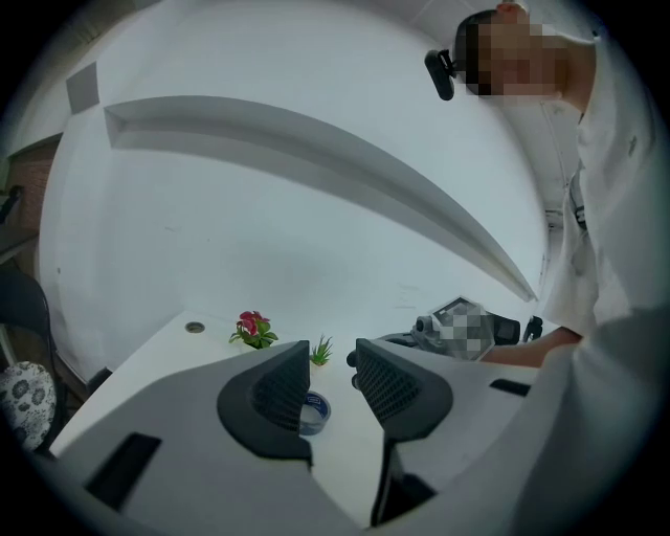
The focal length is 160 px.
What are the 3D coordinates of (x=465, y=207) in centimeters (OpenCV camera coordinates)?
(57.7, -25.7, 55.8)

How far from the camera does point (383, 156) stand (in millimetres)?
444

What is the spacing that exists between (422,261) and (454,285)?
35.5 centimetres

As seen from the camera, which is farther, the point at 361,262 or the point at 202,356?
the point at 361,262

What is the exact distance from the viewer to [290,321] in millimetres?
586

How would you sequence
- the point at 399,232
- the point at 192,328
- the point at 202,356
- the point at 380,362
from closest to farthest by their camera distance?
the point at 380,362, the point at 202,356, the point at 192,328, the point at 399,232

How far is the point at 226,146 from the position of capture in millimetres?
410

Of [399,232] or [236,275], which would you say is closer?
[236,275]

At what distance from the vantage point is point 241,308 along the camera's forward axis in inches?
20.65

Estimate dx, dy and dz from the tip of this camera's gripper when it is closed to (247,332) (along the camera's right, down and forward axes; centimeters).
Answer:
(-23.2, 11.9, 25.0)

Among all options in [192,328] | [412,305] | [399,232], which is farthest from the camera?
[412,305]

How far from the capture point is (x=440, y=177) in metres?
0.494

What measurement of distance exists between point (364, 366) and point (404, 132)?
2.192ft

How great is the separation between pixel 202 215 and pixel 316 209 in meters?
0.403

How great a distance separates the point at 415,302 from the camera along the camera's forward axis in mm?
747

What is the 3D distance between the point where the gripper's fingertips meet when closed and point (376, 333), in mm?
689

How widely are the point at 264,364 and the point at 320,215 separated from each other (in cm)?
53.1

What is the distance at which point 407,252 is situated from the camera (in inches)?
26.75

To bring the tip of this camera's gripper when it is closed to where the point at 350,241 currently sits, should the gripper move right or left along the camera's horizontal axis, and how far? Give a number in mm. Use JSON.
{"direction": "right", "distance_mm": 51}

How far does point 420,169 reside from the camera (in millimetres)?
462

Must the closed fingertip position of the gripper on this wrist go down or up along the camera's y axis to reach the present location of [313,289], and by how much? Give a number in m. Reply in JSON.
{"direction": "down", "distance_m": 0.036}

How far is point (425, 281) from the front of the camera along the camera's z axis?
2.438ft

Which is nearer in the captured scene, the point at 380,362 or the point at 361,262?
the point at 380,362

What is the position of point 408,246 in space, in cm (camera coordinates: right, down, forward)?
(33.6, -8.8, 67.5)

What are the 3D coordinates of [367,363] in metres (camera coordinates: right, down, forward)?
(0.022, 0.066, 0.094)

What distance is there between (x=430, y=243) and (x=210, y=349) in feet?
3.178

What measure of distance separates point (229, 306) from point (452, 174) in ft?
3.372
